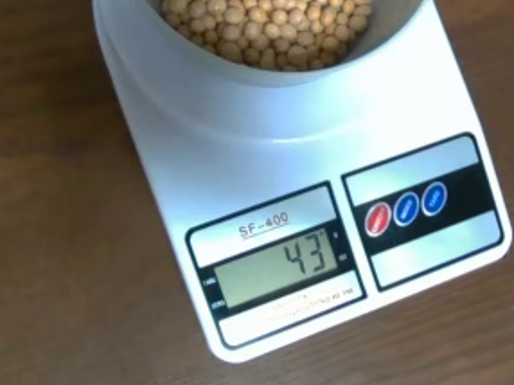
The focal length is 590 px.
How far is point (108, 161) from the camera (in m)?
0.266
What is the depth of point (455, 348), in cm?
28.4
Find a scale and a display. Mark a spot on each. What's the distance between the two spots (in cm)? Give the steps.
Scale: at (322, 177), depth: about 25.8 cm
Display: at (295, 259), depth: about 25.7 cm
Offset across the image: about 3.8 cm
Depth offset = 25.8 - 25.7 = 0.1 cm
Distance = sqrt(offset across the image^2 + depth offset^2) = sqrt(3.8^2 + 0.1^2) = 3.8 cm
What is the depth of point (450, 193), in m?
0.270
